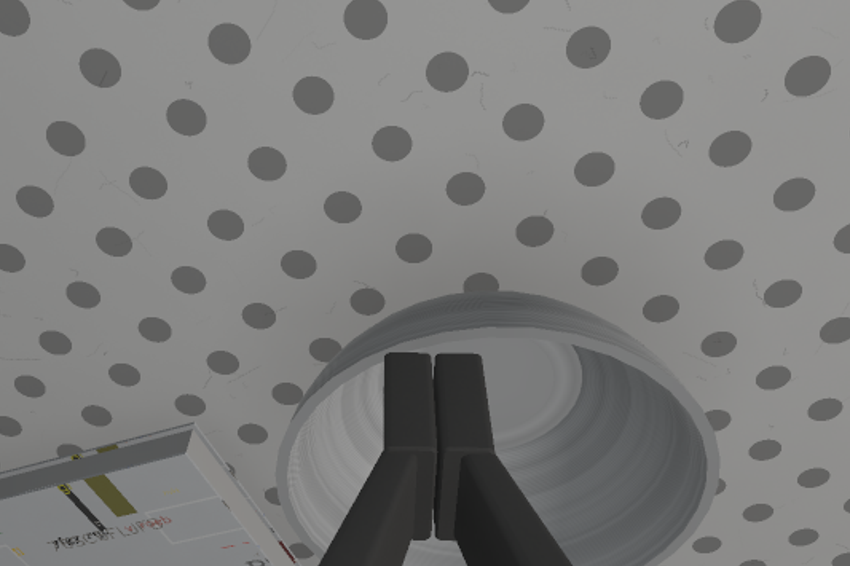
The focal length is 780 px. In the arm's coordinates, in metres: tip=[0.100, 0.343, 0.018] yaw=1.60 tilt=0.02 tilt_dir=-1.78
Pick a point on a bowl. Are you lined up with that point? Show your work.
Bowl: pixel (547, 428)
Where the gripper would land: (428, 332)
Gap right in the picture: about 0.040 m
Gap up in the picture: about -0.066 m
Picture right, in the arm's axes = (cos(yaw), sin(yaw)) = (cos(1.60), sin(1.60)) = (-0.029, 1.000)
Picture up, in the arm's axes = (-sin(yaw), cos(yaw)) = (-1.000, -0.029)
Move = gap right * picture right + gap up * picture up = 0.040 * (-0.029, 1.000) + (-0.066) * (-1.000, -0.029) = (0.065, 0.042) m
Goal = tip + move = (0.100, 0.343) + (0.065, 0.042) = (0.165, 0.385) m
Length of the move = sqrt(0.065^2 + 0.042^2) = 0.077 m
Lined up (within 0.02 m)? 0.077 >= 0.02, so no
